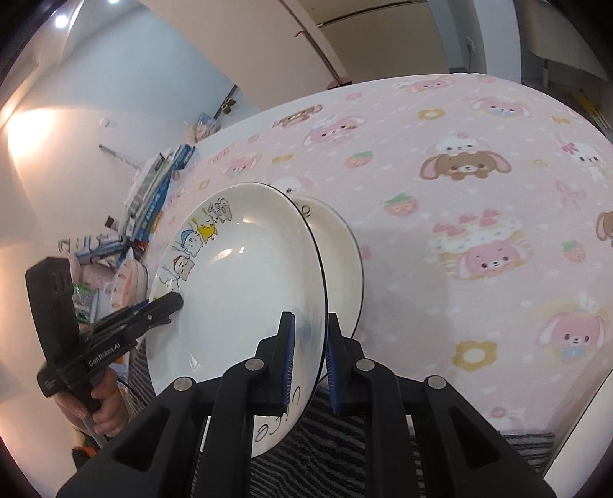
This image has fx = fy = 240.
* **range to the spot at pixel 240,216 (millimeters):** 185
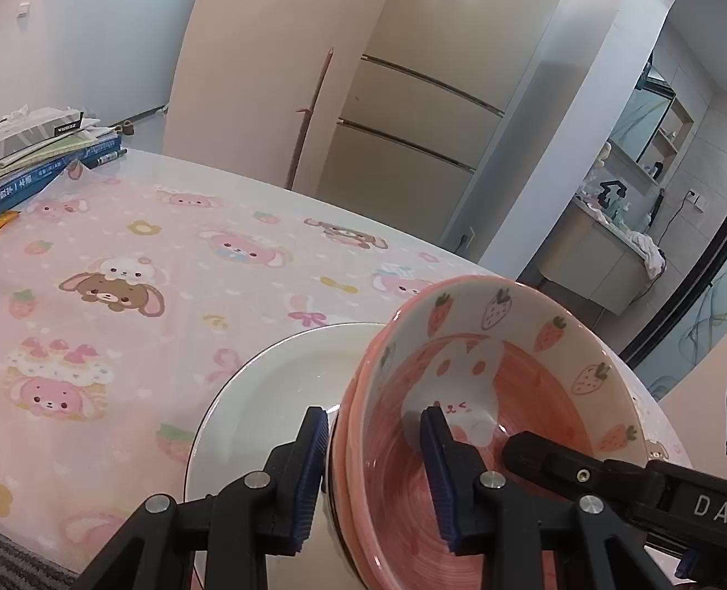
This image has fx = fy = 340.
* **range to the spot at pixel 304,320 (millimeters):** 255
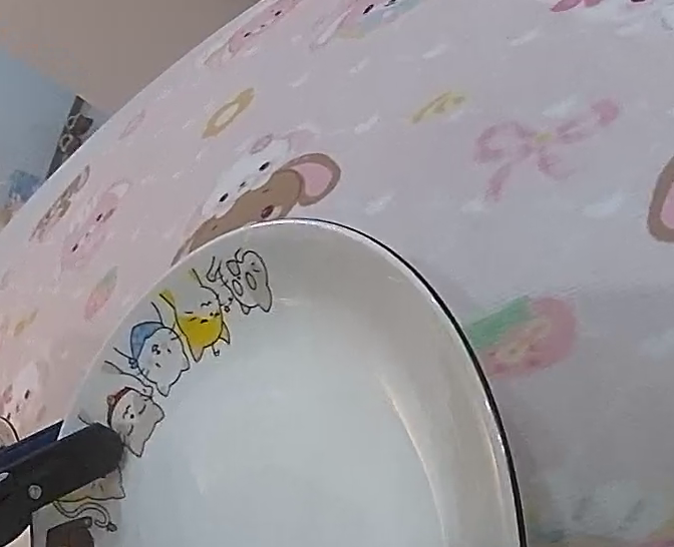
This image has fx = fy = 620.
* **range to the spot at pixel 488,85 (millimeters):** 201
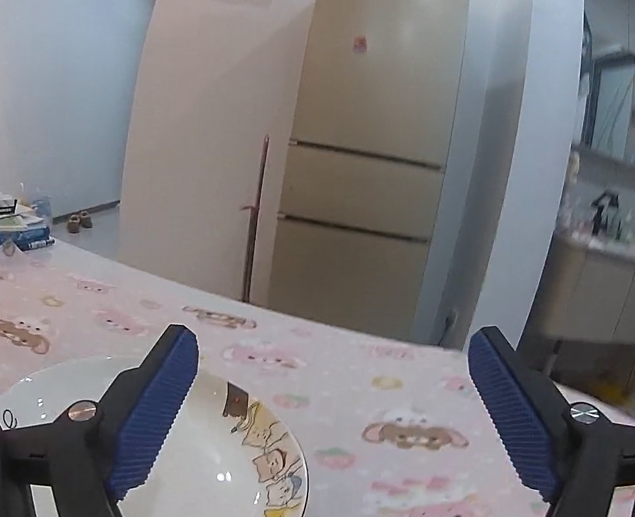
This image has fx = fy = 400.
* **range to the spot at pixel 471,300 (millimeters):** 1489
